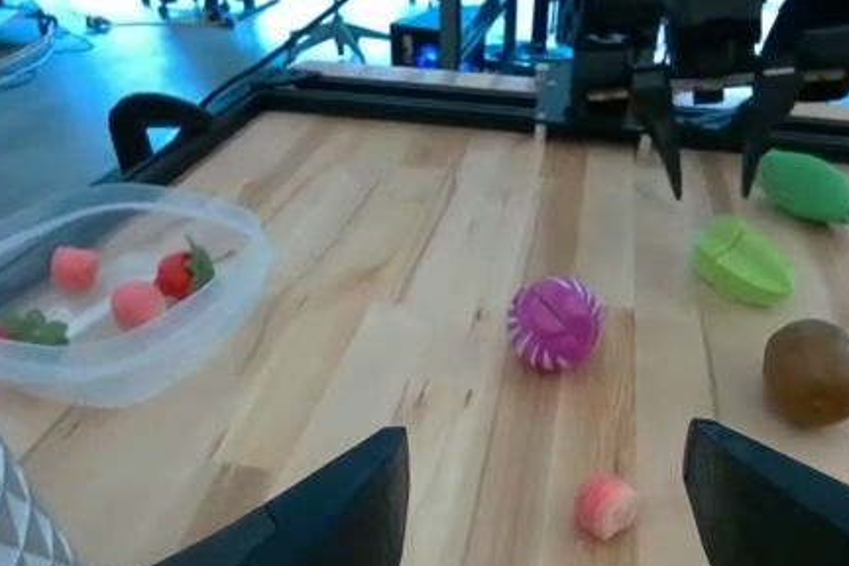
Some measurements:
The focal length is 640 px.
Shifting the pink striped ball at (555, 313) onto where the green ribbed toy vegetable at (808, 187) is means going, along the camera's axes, 9.0 in to the right, 4.4 in up and 6.5 in forward.
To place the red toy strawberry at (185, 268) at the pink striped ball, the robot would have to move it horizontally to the right in the image.
